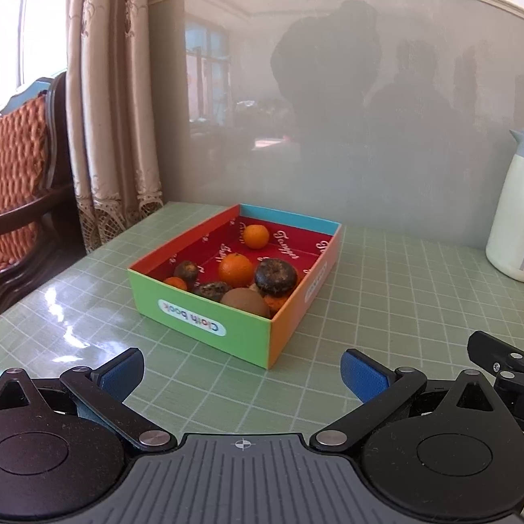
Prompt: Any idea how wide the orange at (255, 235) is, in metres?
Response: roughly 0.040 metres

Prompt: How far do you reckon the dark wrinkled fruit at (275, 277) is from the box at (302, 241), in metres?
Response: roughly 0.163 metres

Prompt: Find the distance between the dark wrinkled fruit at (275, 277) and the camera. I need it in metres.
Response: roughly 0.310 metres

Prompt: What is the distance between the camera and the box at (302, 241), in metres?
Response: roughly 0.452 metres

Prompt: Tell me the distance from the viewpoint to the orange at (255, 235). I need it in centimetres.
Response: roughly 45.0 centimetres

